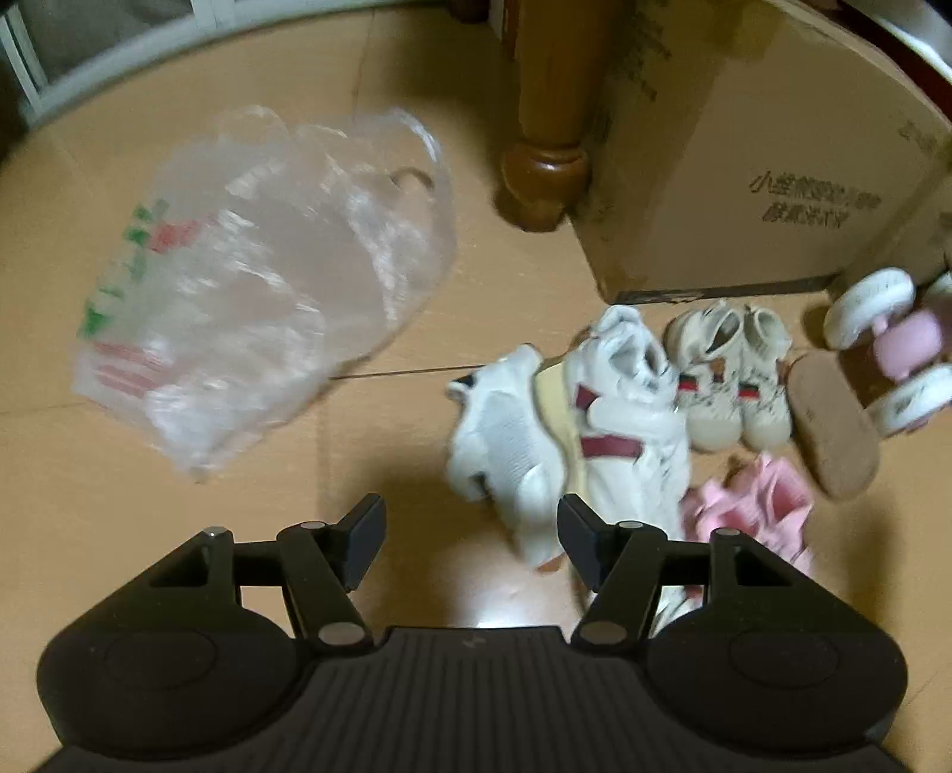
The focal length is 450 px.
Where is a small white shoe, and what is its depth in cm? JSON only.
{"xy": [504, 455], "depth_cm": 28.2}
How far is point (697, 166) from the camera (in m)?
0.24
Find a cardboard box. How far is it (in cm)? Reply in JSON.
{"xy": [761, 148], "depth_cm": 22.4}
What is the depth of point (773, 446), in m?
0.35
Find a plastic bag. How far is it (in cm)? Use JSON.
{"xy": [279, 253], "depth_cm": 29.1}
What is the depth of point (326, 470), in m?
0.33
